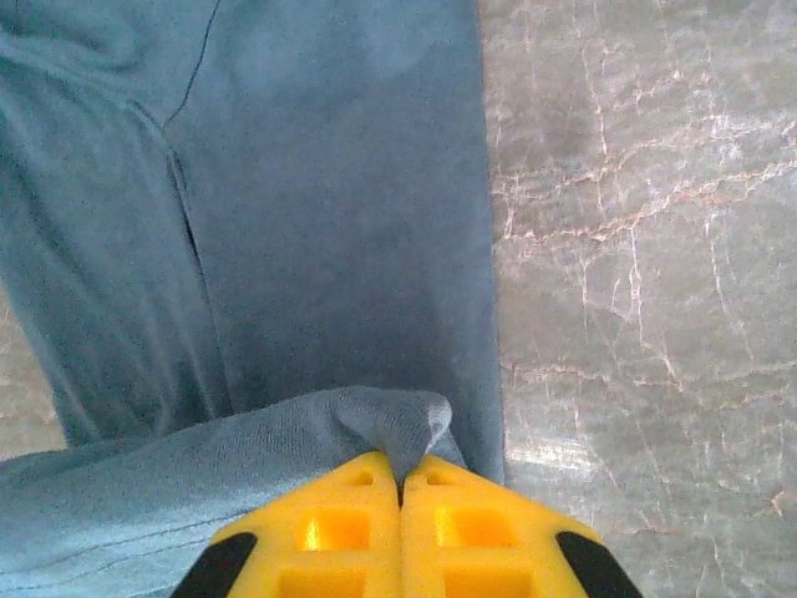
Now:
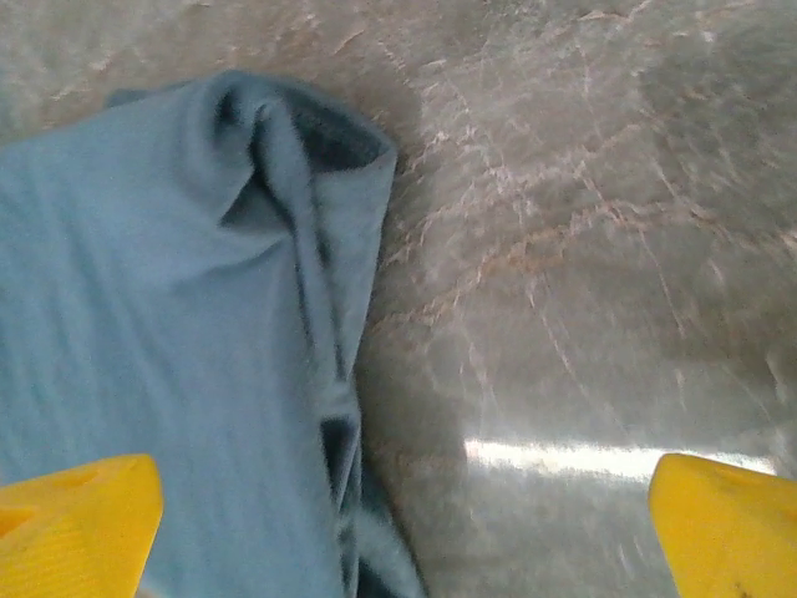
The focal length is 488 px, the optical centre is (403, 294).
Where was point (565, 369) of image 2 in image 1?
[715, 289]
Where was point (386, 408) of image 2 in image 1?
[521, 317]
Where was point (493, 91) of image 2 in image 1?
[740, 49]
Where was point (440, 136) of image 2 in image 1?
[675, 76]
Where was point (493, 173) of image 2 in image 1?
[713, 118]
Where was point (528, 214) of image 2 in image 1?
[731, 157]
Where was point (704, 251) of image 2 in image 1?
out of view
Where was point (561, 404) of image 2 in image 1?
[700, 318]
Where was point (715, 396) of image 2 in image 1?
out of view
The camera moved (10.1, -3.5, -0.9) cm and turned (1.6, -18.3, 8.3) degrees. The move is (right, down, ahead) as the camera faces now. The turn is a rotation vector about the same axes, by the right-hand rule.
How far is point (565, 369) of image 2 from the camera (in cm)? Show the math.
Same point in image 1: (715, 289)
Lens distortion: small
With the camera's turn undone = (715, 289) rotated by (-1.6, 18.3, -8.3) degrees = (997, 230)
Shift in x = 997 - 565 = 432 px
Pixels from centre = 997 - 403 = 594 px
Depth = (focal length · move right - pixels from centre · move ahead) / shift = (488 · 10.1 - 594 · (-0.9)) / 432 = (4928.8 - (-534.6)) / 432 = 5463.4 / 432 = 12.6 cm
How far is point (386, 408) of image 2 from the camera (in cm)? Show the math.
Same point in image 1: (521, 317)
Lens distortion: small
With the camera's turn undone = (521, 317) rotated by (-1.6, 18.3, -8.3) degrees = (710, 303)
Shift in x = 710 - 386 = 324 px
Pixels from centre = 710 - 403 = 307 px
Depth = (focal length · move right - pixels from centre · move ahead) / shift = (488 · 10.1 - 307 · (-0.9)) / 324 = (4928.8 - (-276.3)) / 324 = 5205.1 / 324 = 16.1 cm
